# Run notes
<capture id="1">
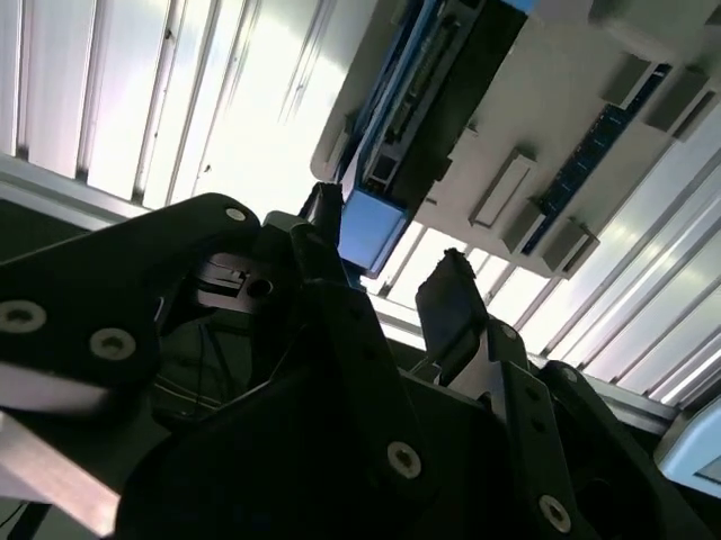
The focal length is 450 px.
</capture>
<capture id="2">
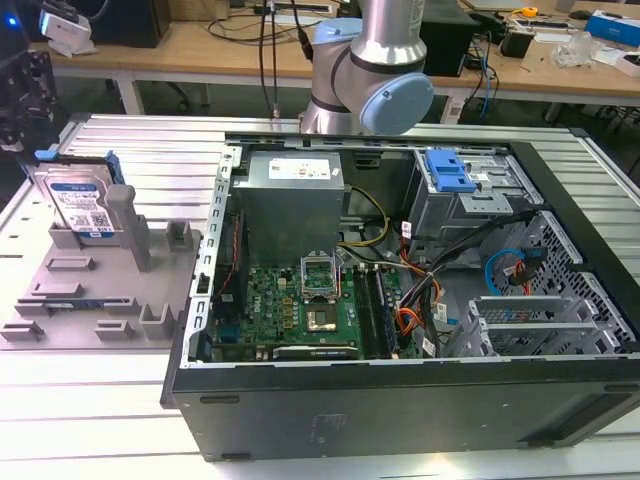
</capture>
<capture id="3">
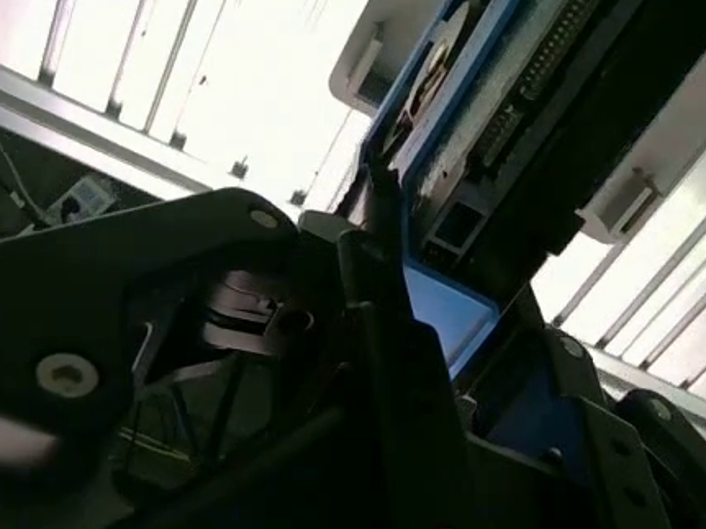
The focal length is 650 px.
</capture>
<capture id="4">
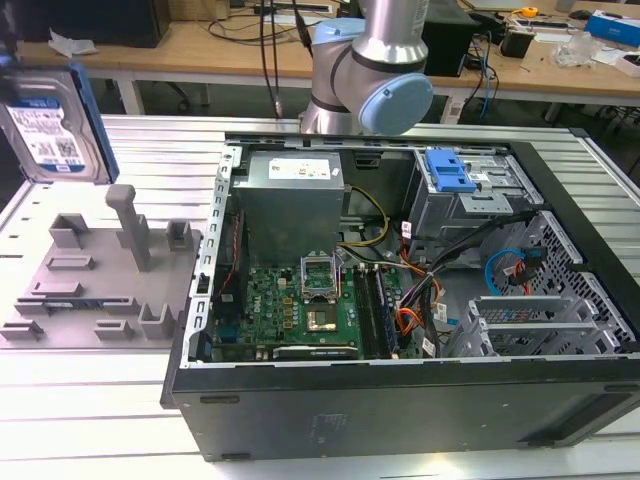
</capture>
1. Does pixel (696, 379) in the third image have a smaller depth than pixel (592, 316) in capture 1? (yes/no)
No
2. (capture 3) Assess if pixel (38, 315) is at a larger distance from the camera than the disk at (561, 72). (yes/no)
No
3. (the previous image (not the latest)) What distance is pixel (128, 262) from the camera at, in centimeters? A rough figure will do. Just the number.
9
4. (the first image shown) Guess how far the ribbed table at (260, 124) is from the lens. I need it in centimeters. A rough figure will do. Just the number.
30
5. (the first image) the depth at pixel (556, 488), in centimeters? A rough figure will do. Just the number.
7
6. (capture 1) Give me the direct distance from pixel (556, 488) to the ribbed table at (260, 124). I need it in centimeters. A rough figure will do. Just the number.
28
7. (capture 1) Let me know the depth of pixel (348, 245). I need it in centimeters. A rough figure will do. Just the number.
16
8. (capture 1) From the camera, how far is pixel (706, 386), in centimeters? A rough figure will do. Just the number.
41
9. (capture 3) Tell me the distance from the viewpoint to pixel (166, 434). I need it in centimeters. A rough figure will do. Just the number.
154
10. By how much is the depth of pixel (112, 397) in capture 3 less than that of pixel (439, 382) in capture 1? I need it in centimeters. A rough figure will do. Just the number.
6
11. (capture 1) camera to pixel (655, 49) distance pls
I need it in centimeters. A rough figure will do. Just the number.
14
